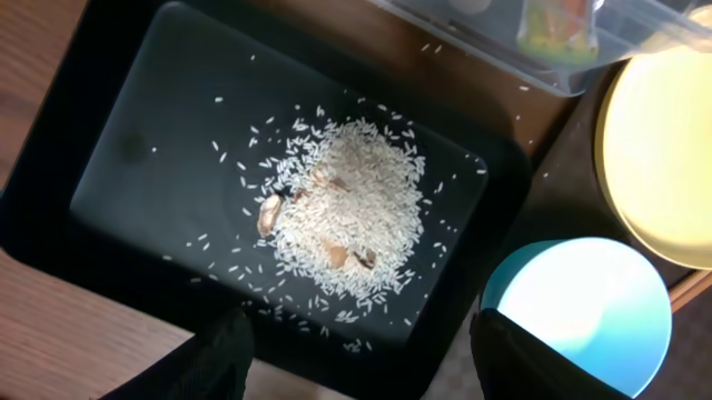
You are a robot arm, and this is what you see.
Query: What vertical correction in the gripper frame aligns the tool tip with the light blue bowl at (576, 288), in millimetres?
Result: In the end effector's frame, the vertical correction needed to align with the light blue bowl at (576, 288) is 105 mm down.
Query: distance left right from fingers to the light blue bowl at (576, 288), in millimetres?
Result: The lateral offset of the light blue bowl from the gripper fingertips is 164 mm to the right.
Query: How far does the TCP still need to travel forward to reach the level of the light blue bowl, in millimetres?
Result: To be level with the light blue bowl, the gripper must still advance 142 mm.
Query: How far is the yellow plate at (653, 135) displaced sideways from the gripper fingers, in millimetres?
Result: Lining my fingers up with the yellow plate takes a sideways move of 220 mm to the right.
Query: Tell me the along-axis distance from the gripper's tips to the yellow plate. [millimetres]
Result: The gripper's remaining advance to be level with the yellow plate is 190 mm.
